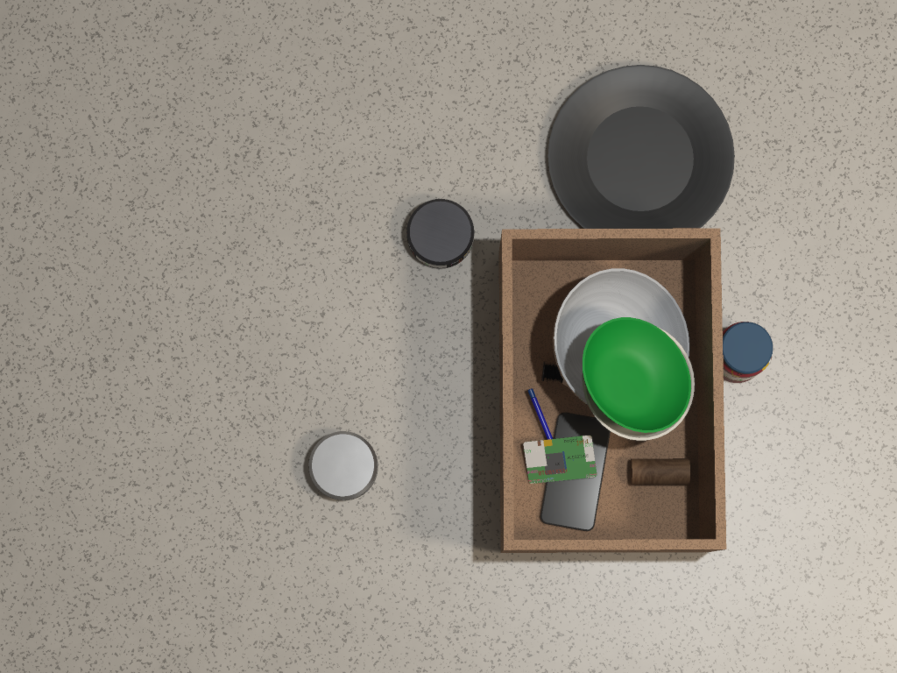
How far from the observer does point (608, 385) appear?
2.525 m

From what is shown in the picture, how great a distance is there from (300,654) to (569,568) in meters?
0.352

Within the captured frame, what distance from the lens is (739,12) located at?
2.727 metres

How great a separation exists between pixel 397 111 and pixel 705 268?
1.483ft

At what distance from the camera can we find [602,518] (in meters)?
2.646

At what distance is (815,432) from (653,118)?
44.7cm

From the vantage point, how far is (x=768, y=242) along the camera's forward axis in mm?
2691

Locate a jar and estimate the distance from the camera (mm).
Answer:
(745,351), 2571 mm

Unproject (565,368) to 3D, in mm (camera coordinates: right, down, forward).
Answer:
(142, 39, 2578)

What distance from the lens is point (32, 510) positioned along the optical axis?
104.40 inches

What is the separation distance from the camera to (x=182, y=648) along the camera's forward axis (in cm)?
263.1

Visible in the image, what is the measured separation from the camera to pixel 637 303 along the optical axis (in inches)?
103.23

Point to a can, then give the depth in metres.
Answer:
[343, 465], 2.623 metres

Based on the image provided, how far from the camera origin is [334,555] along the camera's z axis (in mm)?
2644

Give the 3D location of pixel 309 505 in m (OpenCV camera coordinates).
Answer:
(-0.174, 0.211, 2.652)

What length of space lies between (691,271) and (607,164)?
17.3 cm
